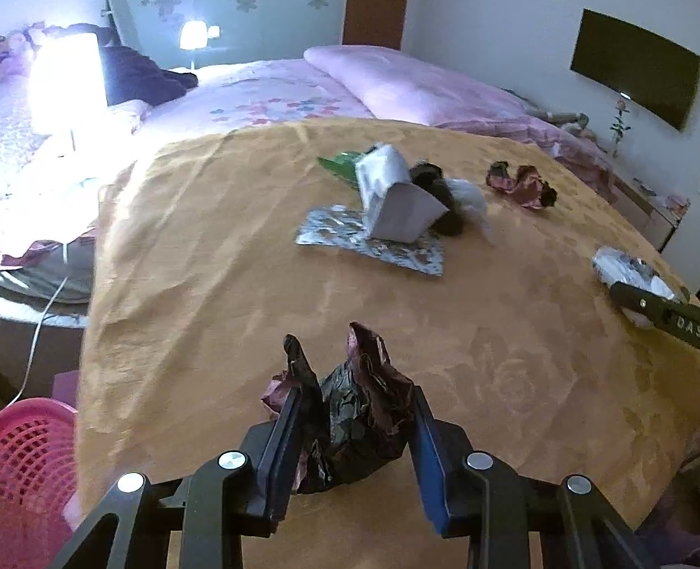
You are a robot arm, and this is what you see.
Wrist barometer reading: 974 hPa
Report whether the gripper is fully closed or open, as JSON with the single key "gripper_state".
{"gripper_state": "open"}
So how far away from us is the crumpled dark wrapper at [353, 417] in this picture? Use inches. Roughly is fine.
4in
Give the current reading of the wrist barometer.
The wrist barometer reads 974 hPa.
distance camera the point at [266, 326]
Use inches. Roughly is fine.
7in
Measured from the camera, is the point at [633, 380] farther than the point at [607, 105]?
No
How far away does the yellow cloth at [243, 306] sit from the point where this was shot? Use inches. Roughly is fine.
7in
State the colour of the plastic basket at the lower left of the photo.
The basket is pink.
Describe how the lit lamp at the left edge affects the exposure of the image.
The lamp is so bright that it and the area around it look washed out and overexposed.
